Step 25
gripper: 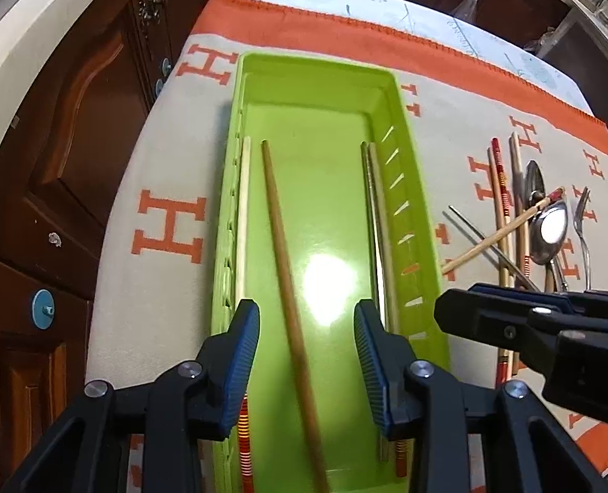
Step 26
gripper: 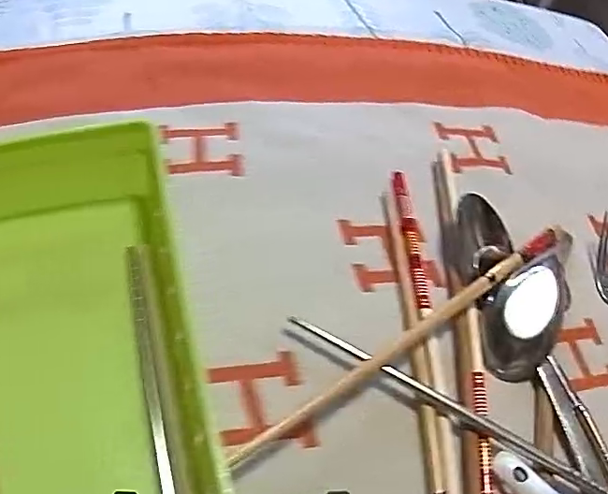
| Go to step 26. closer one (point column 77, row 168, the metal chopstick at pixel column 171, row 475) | metal chopstick at pixel column 171, row 475 |
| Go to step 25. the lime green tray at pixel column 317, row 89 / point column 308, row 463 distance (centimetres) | 25.9 |
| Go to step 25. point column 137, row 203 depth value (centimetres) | 19.1 |
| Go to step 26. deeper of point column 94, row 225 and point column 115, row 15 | point column 115, row 15 |
